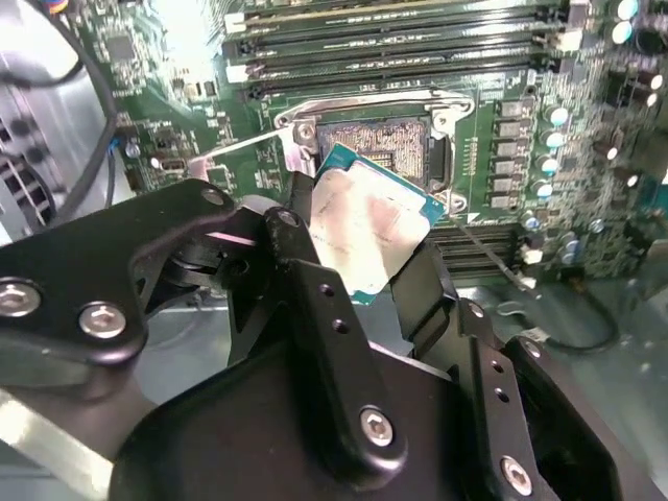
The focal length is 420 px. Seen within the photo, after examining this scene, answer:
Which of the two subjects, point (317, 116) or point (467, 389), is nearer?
point (467, 389)

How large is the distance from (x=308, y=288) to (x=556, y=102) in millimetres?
189

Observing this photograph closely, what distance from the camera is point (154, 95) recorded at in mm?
216

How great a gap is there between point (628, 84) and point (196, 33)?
0.684ft

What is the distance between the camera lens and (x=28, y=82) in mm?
226

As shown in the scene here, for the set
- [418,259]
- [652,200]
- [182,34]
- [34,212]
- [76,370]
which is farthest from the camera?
[34,212]

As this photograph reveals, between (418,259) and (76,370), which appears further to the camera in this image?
(418,259)

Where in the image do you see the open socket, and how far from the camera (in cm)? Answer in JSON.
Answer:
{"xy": [371, 141], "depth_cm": 22.1}

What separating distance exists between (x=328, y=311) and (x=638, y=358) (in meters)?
0.213

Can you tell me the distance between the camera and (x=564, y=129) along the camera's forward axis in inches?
8.48

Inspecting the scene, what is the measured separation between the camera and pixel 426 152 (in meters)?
0.222

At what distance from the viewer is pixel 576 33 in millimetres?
176

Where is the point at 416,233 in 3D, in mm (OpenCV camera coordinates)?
(30, -5, 149)

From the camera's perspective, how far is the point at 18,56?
0.220 meters

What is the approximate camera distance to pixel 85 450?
55mm

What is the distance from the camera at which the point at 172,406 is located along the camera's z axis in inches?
2.42

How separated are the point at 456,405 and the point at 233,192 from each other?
19.0cm

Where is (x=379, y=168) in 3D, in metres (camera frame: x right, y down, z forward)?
(0.016, -0.027, 0.139)

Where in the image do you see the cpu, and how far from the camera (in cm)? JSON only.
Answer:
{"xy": [371, 223], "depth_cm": 14.7}
